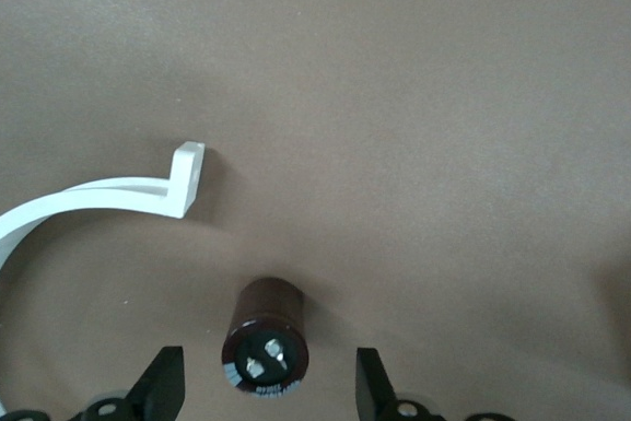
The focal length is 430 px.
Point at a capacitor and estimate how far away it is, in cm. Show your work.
Pixel: (264, 352)
Edge pixels: (226, 337), (303, 337)
Apparent size = 303 - 226 = 77 px
Physical size ~ 2.5 cm
Distance from the camera = focal length * physical size / apparent size = 430 * 2.5 / 77 = 14.0 cm
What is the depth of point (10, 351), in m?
0.186
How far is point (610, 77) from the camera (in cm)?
16.5
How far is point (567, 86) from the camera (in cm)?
16.6
